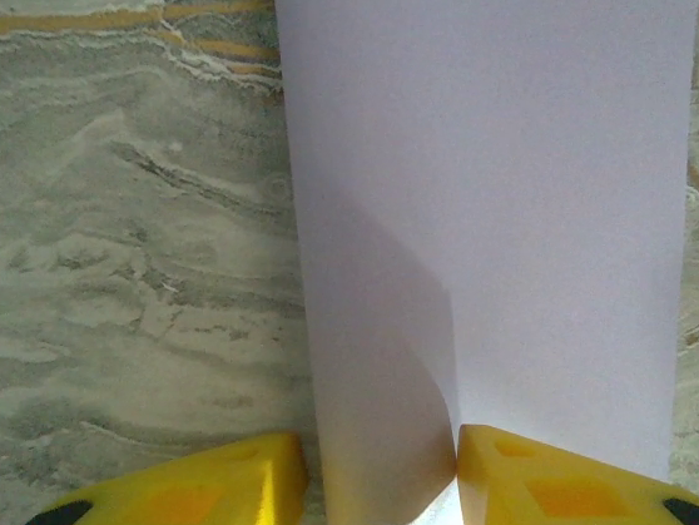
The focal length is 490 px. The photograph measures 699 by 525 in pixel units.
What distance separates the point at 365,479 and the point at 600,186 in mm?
77

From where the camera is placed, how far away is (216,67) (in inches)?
3.05

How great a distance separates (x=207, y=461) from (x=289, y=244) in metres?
0.04

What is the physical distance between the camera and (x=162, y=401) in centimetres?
8.3

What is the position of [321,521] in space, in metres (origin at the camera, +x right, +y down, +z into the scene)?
(-0.006, 0.051, 0.096)

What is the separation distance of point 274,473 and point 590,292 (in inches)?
2.97

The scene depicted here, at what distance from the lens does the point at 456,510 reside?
0.10m

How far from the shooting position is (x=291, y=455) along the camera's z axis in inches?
3.43

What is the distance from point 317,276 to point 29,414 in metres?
0.05

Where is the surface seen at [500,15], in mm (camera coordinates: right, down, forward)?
(28, -46, 90)

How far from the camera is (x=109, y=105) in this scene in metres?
0.07

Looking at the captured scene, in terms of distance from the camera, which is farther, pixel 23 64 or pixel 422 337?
pixel 422 337

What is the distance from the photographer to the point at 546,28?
0.305 feet

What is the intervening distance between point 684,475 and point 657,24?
111 mm

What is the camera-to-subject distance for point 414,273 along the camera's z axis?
92 millimetres

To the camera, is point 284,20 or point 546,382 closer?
point 284,20

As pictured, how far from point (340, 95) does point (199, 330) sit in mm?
46

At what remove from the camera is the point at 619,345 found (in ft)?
0.36

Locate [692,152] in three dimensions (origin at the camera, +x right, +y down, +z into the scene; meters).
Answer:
(0.078, -0.025, 0.108)

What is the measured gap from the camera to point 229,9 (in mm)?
77

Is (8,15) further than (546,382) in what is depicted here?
No
